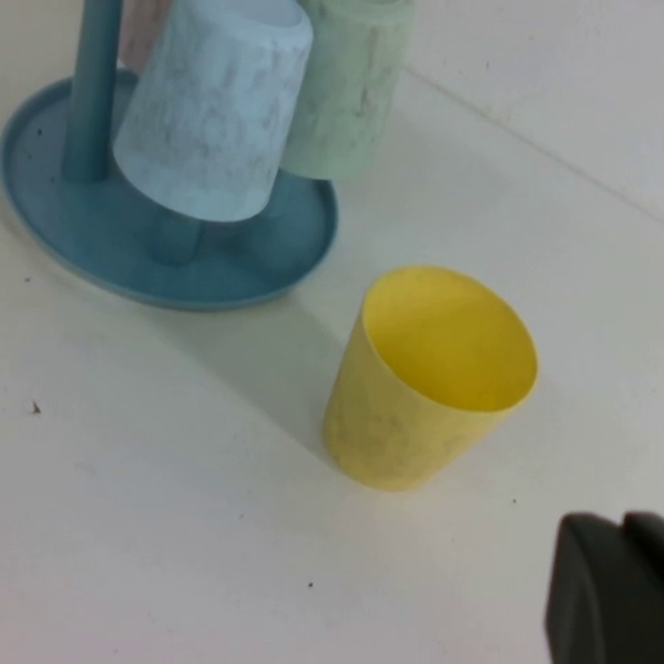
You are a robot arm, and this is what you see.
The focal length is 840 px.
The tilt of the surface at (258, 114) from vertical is 10 degrees.
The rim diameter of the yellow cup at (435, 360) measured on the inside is 73 mm.
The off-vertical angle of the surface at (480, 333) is 10 degrees.
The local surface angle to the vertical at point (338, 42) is 9 degrees.
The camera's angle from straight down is 45 degrees.
